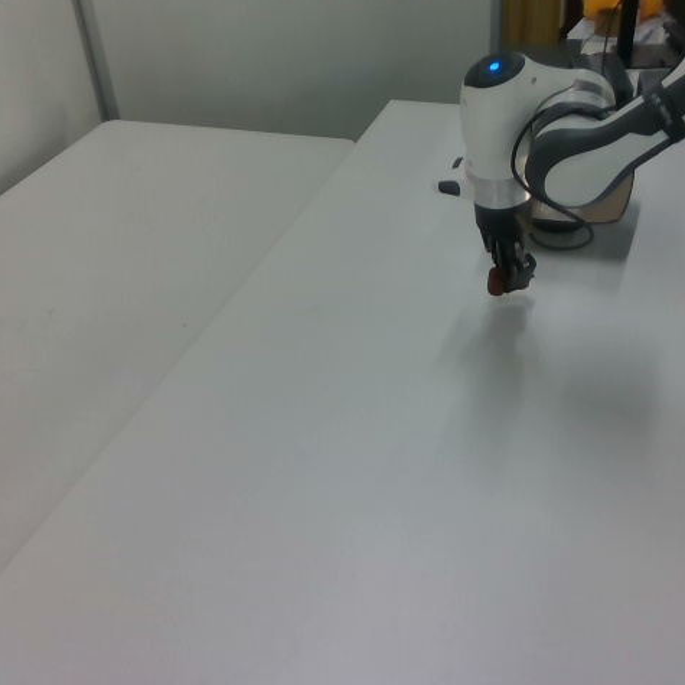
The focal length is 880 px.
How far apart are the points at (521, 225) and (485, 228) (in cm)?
4.7
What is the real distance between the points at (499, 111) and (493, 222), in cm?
17.5
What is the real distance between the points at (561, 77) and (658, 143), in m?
0.146
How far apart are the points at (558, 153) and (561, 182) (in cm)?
3.2
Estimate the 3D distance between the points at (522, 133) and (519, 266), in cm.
19.4
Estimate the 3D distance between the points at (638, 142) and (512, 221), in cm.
23.5
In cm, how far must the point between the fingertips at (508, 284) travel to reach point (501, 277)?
1.5
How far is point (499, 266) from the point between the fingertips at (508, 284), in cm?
3.3
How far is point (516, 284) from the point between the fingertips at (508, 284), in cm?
3.3
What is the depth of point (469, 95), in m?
1.013
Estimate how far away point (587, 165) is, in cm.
94.3
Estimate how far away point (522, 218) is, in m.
1.139
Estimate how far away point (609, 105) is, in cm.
99.9
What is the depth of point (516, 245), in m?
1.167
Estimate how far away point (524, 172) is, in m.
1.076
